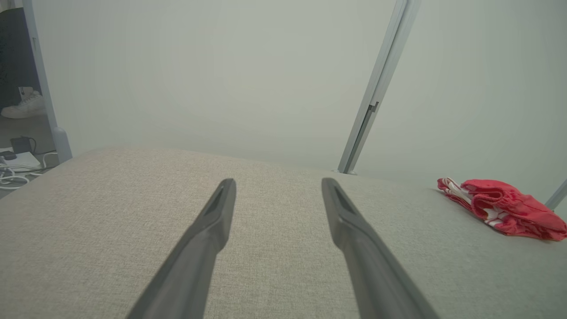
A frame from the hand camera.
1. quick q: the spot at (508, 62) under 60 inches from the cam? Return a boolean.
true
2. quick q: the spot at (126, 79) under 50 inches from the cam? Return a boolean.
true
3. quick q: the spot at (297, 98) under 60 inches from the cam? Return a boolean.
true
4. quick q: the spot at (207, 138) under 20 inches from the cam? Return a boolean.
false
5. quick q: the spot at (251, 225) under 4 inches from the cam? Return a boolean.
false
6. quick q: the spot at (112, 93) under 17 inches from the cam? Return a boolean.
false
